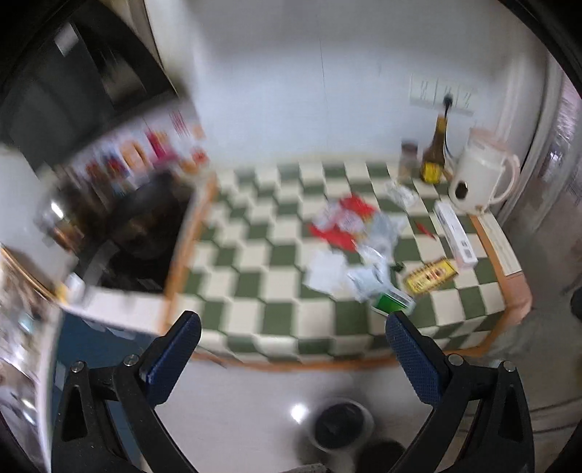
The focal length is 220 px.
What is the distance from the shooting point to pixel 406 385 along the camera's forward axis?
3.008 ft

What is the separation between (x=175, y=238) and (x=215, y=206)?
16.4 centimetres

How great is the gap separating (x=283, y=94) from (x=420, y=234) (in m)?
0.560

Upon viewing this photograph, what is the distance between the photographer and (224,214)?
25.24 inches

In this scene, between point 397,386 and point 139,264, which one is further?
point 397,386

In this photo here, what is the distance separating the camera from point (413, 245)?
0.507 meters

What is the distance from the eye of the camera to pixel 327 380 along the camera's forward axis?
101.0cm

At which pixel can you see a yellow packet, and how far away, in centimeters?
[431,278], 44.7 centimeters

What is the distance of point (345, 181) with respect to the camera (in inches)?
26.55

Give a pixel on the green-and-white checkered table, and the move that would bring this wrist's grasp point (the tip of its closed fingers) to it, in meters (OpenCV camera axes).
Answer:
(276,321), offset (-0.033, 0.117, 0.307)

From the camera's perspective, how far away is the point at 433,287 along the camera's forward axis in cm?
43.4

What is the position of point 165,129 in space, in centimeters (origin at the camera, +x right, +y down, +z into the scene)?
(-44.6, -40.6, 60.8)

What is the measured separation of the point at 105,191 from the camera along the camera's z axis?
0.735m

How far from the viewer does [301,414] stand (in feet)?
2.989

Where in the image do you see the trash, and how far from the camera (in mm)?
(349, 236), 541 mm

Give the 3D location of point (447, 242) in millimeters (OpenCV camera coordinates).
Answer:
(414, -12, 498)

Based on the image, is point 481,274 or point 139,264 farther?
point 139,264

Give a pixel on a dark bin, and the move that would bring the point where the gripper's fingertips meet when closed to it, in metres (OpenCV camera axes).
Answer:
[340,424], offset (0.206, 0.746, 0.607)

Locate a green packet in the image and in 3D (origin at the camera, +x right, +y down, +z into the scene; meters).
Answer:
(393, 304), at (0.210, 0.121, 0.427)

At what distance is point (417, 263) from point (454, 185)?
32.9 cm

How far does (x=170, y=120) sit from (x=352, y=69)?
1.967 feet
